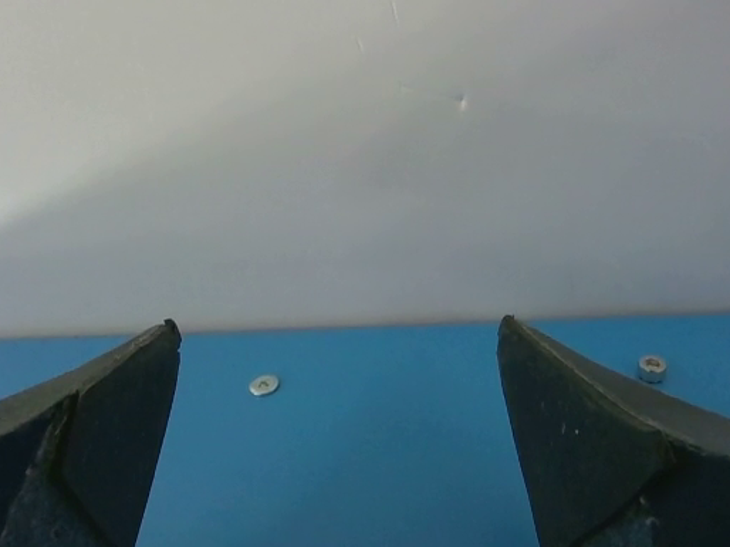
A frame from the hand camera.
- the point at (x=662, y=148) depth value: 28.7 cm
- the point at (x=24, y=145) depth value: 31.8 cm
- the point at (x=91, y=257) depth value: 35.0 cm
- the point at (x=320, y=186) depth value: 31.2 cm
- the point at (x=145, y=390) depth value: 12.0 cm
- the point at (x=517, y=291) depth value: 33.3 cm
